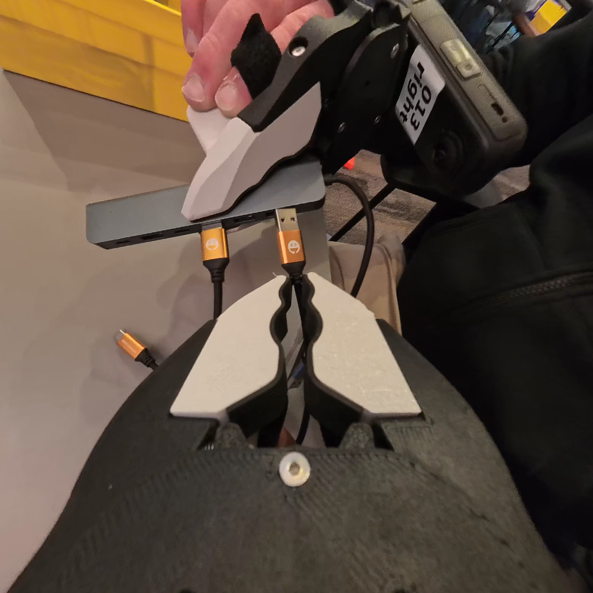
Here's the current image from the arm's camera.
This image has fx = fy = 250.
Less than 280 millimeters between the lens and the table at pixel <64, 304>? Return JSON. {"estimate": true}
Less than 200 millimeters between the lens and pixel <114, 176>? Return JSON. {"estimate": false}
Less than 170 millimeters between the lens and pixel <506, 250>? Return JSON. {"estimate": false}
